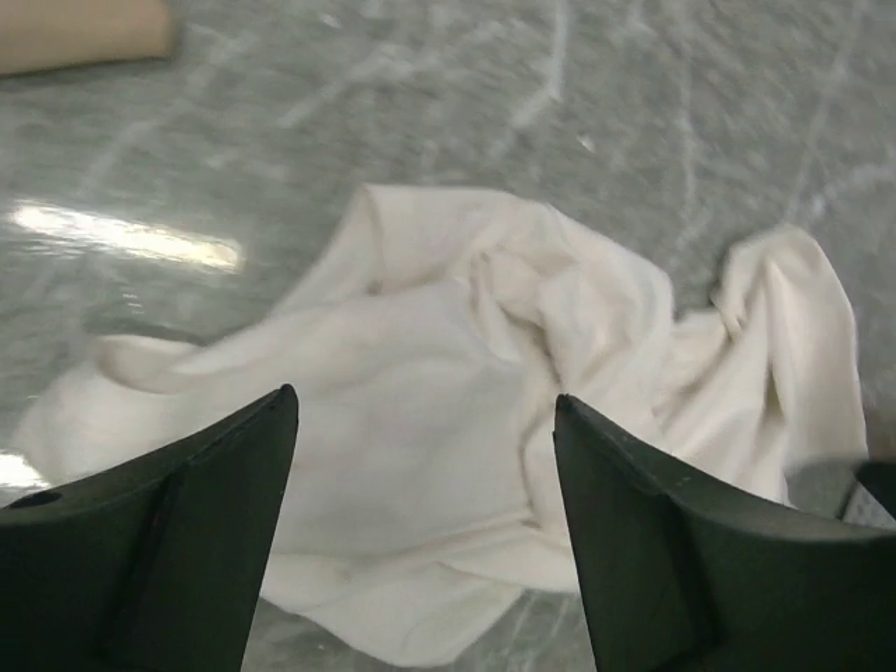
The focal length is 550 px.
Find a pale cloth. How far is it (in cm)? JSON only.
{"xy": [455, 307], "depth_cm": 30.3}
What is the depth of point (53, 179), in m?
0.26
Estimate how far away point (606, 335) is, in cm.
33.8
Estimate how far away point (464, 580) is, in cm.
33.7
